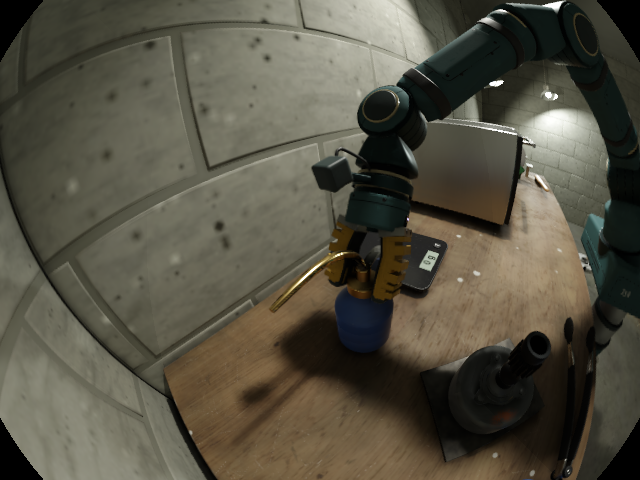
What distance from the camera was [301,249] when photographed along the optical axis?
1.447ft

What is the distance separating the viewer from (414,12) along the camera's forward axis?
474 millimetres

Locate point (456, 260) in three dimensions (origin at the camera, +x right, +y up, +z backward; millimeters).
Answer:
(288, -43, -403)

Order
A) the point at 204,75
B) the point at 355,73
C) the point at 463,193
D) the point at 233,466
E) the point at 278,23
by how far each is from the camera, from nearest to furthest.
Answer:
the point at 233,466 → the point at 204,75 → the point at 278,23 → the point at 355,73 → the point at 463,193

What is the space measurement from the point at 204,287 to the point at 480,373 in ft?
1.31

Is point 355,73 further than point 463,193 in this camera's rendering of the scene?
No

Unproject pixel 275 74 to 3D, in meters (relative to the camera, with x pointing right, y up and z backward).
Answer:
(-0.071, 0.264, -0.278)

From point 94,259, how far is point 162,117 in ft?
0.66

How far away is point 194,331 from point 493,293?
21.07 inches

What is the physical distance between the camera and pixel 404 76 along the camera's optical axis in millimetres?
188

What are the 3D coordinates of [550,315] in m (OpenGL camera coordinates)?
(0.414, -0.136, -0.222)

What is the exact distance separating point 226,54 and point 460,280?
21.33 inches

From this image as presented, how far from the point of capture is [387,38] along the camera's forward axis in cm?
42.3

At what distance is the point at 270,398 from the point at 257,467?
3.97 inches

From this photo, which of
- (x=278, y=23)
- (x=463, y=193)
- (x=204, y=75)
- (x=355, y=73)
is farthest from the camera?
(x=463, y=193)

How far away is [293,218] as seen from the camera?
0.40m

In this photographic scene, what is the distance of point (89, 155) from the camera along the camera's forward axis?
0.14m

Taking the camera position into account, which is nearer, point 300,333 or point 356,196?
point 356,196

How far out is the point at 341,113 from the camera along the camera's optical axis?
404 mm

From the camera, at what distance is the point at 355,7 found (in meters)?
0.31

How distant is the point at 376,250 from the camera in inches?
10.29

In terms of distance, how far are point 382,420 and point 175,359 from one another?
343 millimetres
